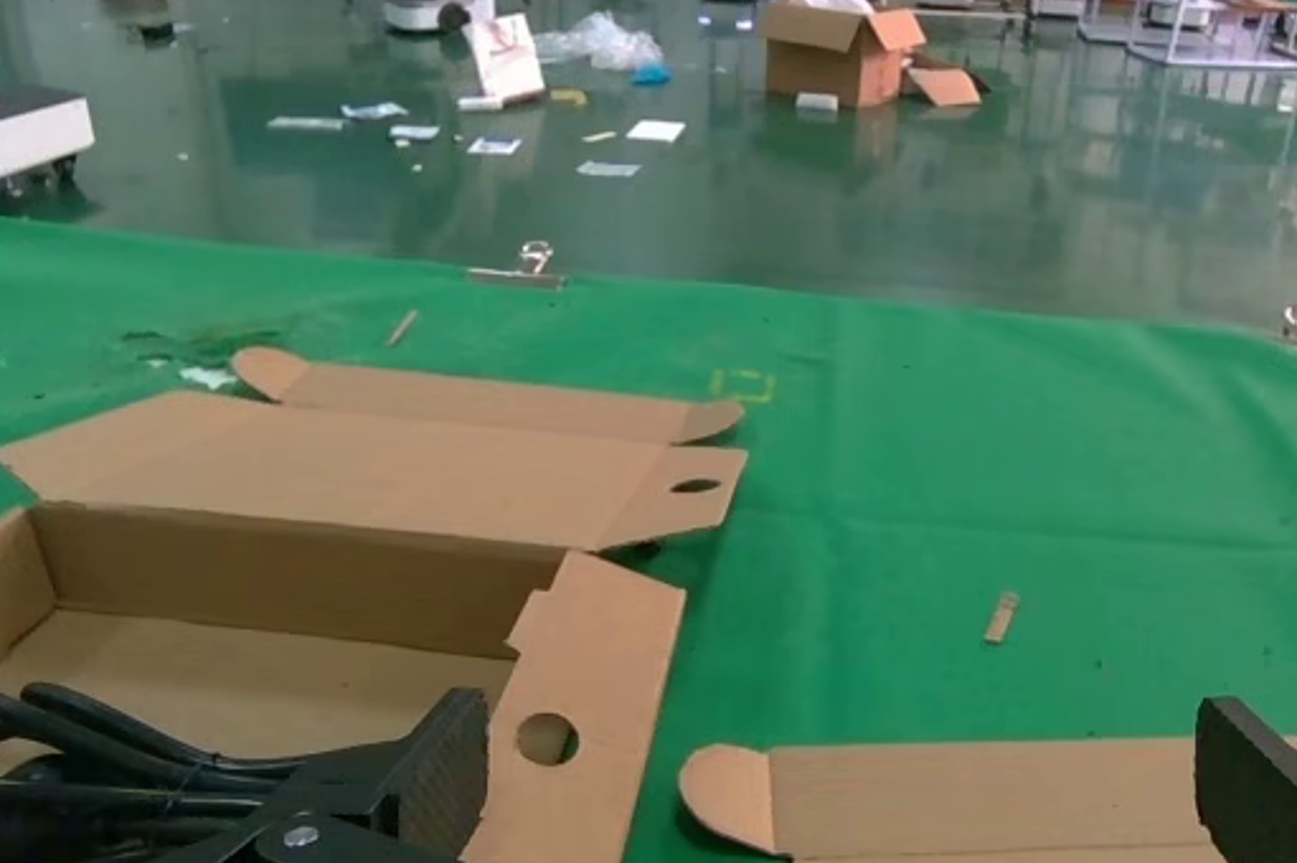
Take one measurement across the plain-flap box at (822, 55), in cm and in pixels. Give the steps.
Real size ≈ 55.6 cm
Opposite edges: (768, 51), (902, 61)
Size in pixels = sqrt((902 - 768)^2 + (61 - 51)^2) = 134 px
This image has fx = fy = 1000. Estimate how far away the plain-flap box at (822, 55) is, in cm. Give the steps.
Distance from the camera = focal length * real size / size in pixels = 1000 * 55.6 / 134 = 414.9 cm
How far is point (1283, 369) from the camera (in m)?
0.67
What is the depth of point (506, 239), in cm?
273.0
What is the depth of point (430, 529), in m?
0.40
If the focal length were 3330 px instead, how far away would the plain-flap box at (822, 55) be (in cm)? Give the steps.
Distance from the camera = focal length * real size / size in pixels = 3330 * 55.6 / 134 = 1381.7 cm
